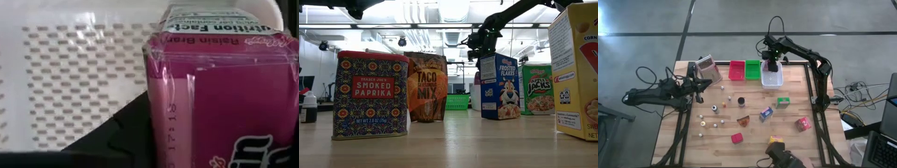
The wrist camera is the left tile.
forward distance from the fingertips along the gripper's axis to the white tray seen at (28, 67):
0.104 metres
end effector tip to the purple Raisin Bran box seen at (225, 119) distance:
0.041 metres
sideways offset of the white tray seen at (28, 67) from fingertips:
Left 0.138 metres
